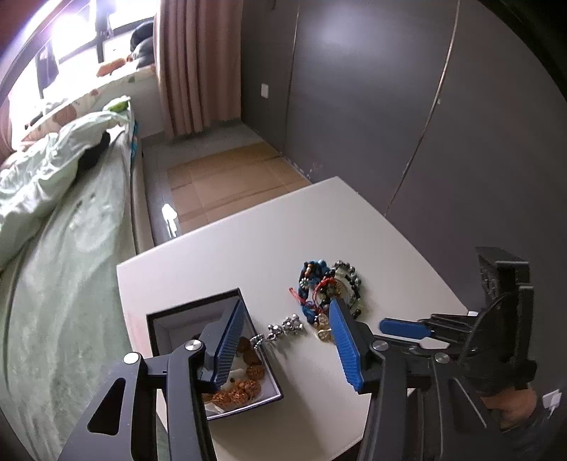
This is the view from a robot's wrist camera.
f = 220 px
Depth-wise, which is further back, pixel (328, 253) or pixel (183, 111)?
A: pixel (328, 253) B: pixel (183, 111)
B: pixel (183, 111)
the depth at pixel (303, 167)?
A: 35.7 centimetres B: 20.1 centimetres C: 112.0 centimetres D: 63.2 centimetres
C: 112.0 centimetres
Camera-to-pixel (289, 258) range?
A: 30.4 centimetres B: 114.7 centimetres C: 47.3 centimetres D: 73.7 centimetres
A: 30.4 centimetres
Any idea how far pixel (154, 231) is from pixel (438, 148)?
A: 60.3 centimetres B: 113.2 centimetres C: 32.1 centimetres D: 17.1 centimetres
B: 113.2 centimetres
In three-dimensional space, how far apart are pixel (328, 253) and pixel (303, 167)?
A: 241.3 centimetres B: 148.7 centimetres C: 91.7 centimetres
C: 91.7 centimetres
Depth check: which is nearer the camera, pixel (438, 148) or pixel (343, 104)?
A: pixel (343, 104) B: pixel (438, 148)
B: pixel (438, 148)
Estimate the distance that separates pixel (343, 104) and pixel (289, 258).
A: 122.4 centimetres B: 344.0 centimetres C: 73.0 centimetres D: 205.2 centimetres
C: 73.0 centimetres
